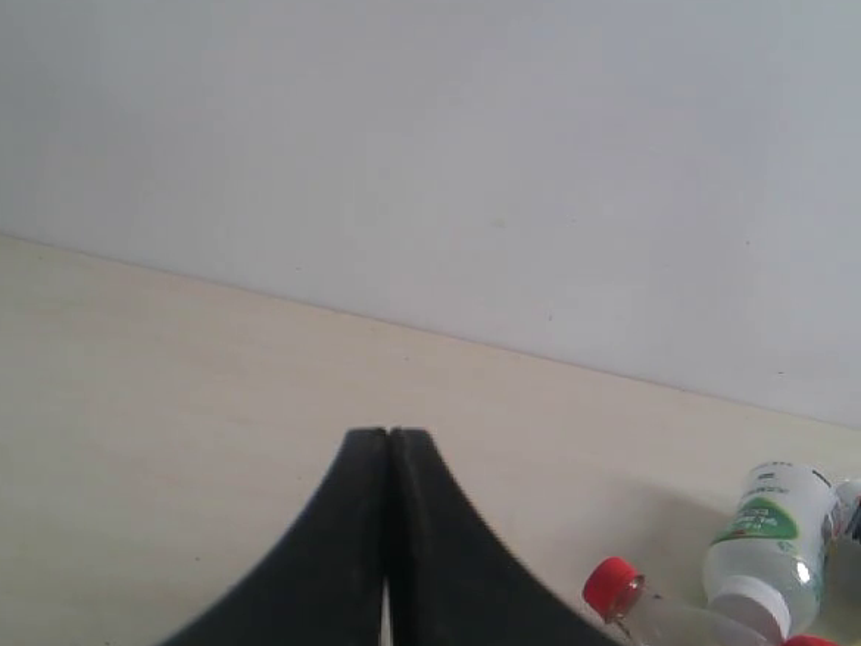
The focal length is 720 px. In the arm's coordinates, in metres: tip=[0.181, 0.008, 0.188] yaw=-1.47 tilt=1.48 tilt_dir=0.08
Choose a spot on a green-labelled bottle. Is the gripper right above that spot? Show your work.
Green-labelled bottle: at (764, 551)
Spot straight below the gripper: below the picture
Offset right in the picture: about 0.264 m
Offset up in the picture: about 0.220 m
Picture right, in the arm's axes = (cos(yaw), sin(yaw)) = (cos(-1.47), sin(-1.47)) = (0.101, -0.995)
Picture up, in the arm's axes = (-sin(yaw), cos(yaw)) = (0.995, 0.101)
Move = offset right * picture right + offset up * picture up = 0.264 * (0.101, -0.995) + 0.220 * (0.995, 0.101) = (0.246, -0.240) m
New position = tip + move = (0.181, 0.008) + (0.246, -0.240) = (0.427, -0.232) m
Length of the move = sqrt(0.246^2 + (-0.240)^2) = 0.344 m
Lined up (within 0.02 m)? 0.344 >= 0.02, so no
